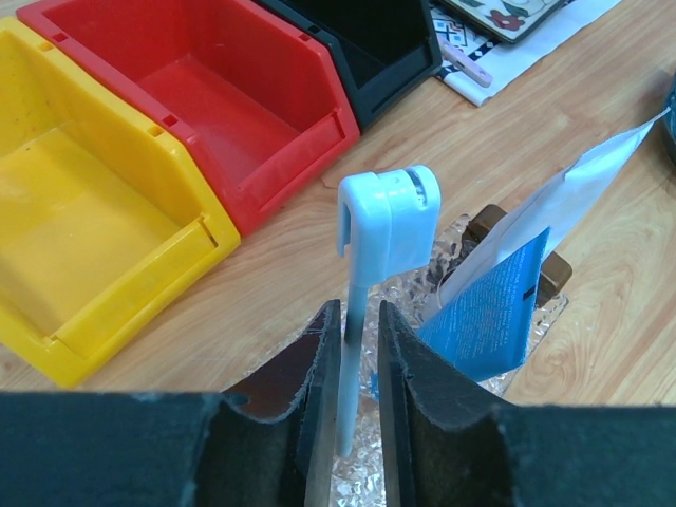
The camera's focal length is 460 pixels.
[INFO] deeper object, pixel x=188, y=67 vs pixel x=257, y=240: pixel x=188, y=67
[INFO] viewer distance to pixel x=313, y=205: 333 millimetres
[INFO] camera-to-pixel x=62, y=437 distance: 33 millimetres
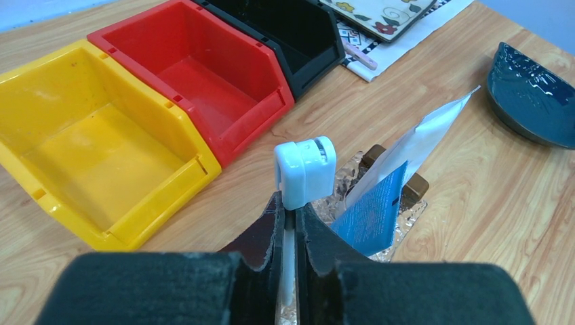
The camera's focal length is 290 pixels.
[INFO] deeper object, pixel x=521, y=47 vs pixel x=188, y=38: pixel x=521, y=47
[INFO] viewer distance to pixel x=221, y=93: 372 millimetres
[INFO] camera-to-pixel x=519, y=116 distance: 420 millimetres
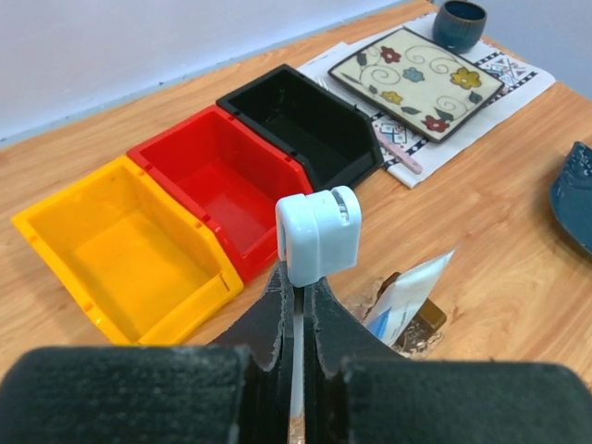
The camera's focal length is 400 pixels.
[INFO] deeper object, pixel x=43, y=248 vs pixel x=184, y=290: pixel x=184, y=290
[INFO] viewer distance to pixel x=152, y=366: 33 millimetres
[INFO] camera-to-pixel x=431, y=331 distance: 330 millimetres
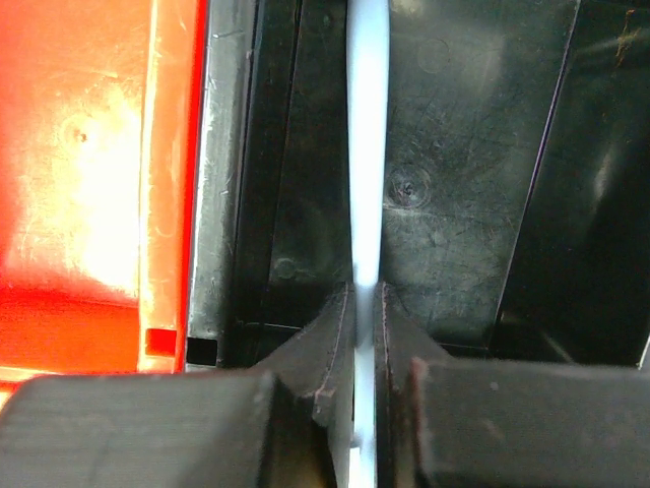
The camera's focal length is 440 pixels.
[INFO] deeper object, pixel x=325, y=262 vs pixel x=568, y=187: pixel x=325, y=262
[INFO] viewer distance to pixel x=89, y=95: 159 millimetres
[INFO] camera-to-pixel x=29, y=176 distance: 167 millimetres
